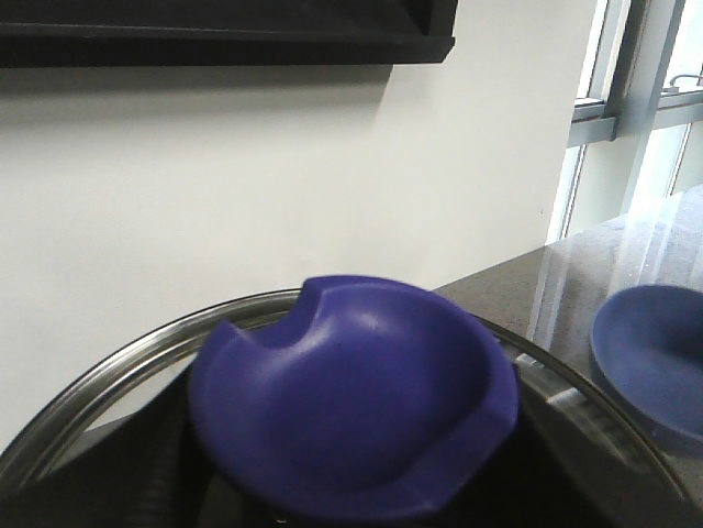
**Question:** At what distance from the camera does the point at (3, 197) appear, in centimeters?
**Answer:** 37.2 cm

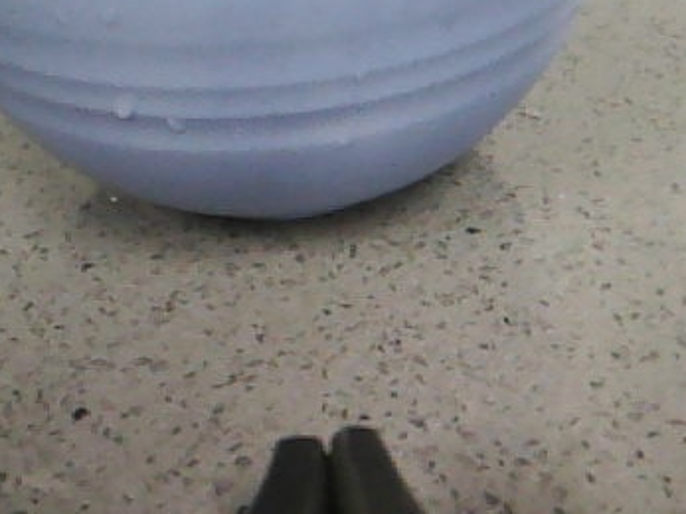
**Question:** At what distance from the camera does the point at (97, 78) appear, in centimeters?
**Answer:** 15.7 cm

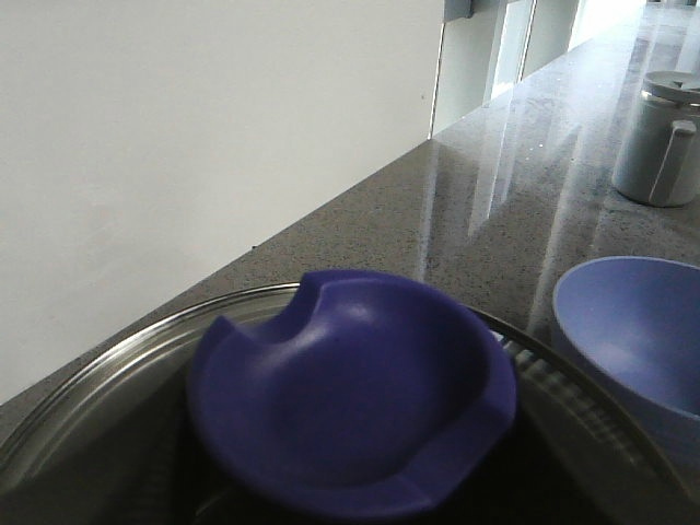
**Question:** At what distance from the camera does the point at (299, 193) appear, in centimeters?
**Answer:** 53.0 cm

